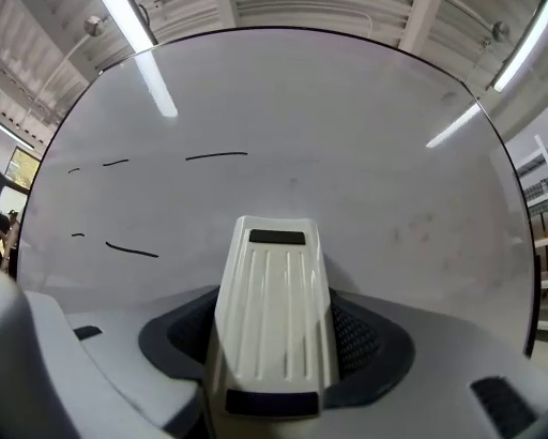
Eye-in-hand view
Let me know whether the surface at column 152, row 163 is farther from the camera than 30 centimetres. -> No.
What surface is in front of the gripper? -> A glossy whiteboard-like surface
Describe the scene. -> A gripper holds a pale, ridged object with dark ends in front of a glossy, light-coloured board. A few short black strokes are drawn on the left side of the board. Bright tube lights and a white ceiling are visible above.
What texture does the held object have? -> Its pale body has several long raised ridges or grooves running along its length.
What is the distance between the camera and the surface at column 226, row 291? Round it. -> 8 centimetres.
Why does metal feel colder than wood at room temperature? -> Metal conducts heat away from your skin faster than wood does.
Distance to the dashes near column 215, row 154 exceeds distance to the eraser near column 274, row 301 by how much? Round it. -> 6 centimetres.
